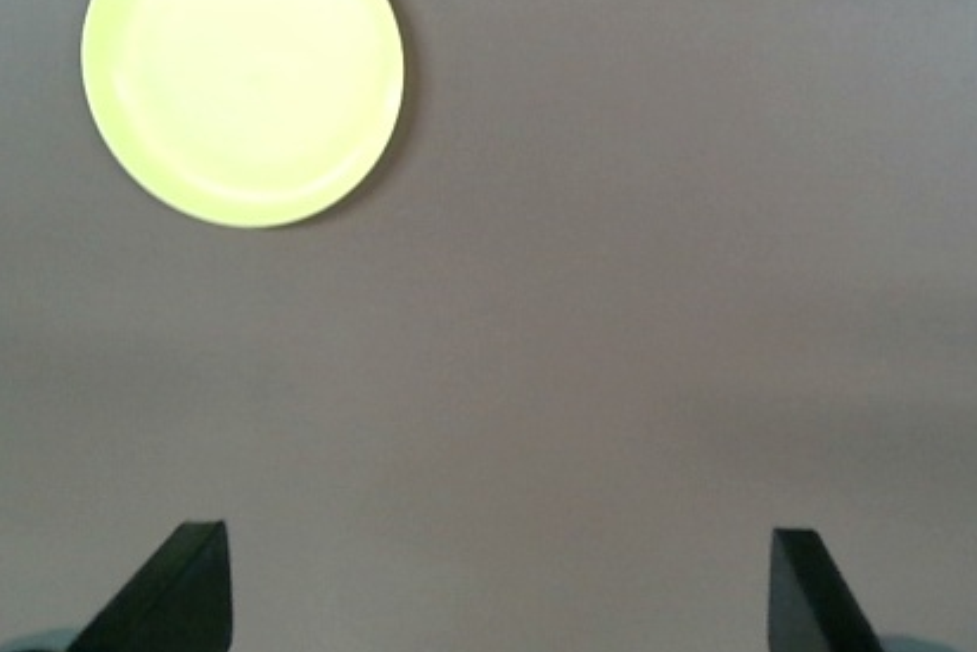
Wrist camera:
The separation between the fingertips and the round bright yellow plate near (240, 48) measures 44.3 cm.
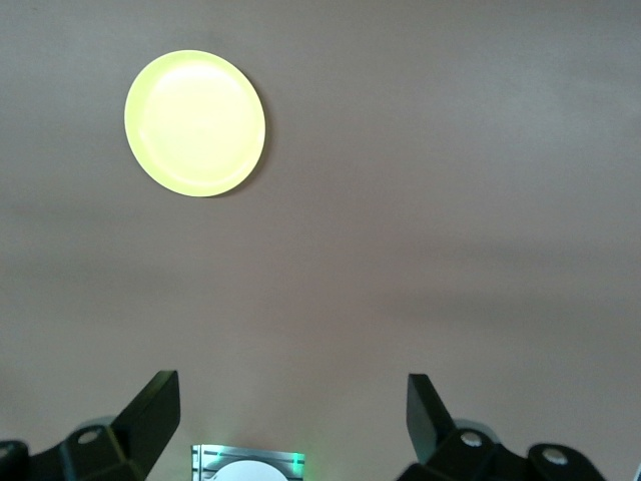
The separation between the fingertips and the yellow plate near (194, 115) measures 44.6 cm.
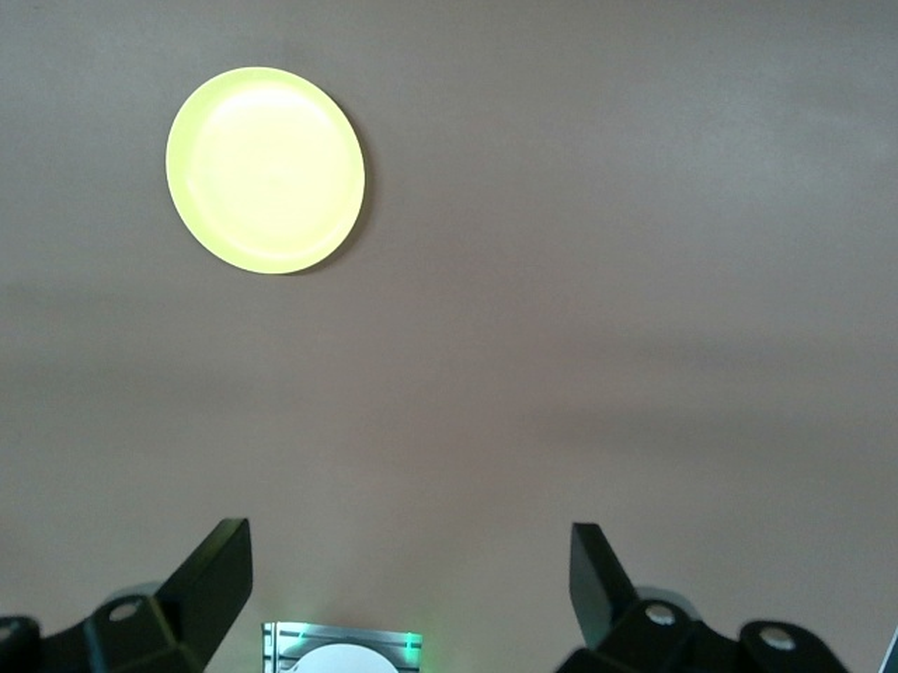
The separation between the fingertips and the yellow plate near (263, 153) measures 44.8 cm.
